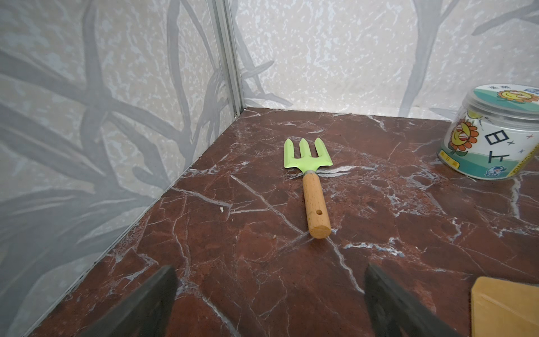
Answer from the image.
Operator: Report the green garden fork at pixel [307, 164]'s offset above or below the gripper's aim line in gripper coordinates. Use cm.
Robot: 3.2 cm down
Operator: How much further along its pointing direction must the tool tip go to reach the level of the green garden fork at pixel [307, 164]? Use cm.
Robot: 18.5 cm
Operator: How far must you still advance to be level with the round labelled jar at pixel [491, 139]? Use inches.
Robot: 5.6 in
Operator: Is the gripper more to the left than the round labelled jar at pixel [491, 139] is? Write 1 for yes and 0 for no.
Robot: 1
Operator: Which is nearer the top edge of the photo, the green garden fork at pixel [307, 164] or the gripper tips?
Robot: the green garden fork at pixel [307, 164]
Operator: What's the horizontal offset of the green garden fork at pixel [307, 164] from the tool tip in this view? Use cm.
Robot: 5.7 cm right
